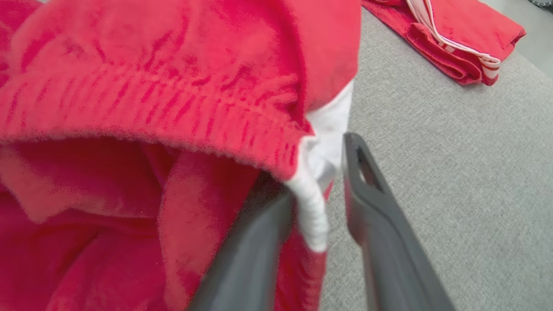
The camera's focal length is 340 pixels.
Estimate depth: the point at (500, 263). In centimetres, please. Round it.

19 centimetres

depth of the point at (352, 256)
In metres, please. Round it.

0.17 metres

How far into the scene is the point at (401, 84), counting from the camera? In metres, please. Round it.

0.26 metres

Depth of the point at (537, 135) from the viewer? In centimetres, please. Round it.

28 centimetres

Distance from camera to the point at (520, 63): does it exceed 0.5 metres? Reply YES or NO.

NO

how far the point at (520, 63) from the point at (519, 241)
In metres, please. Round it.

0.26 metres

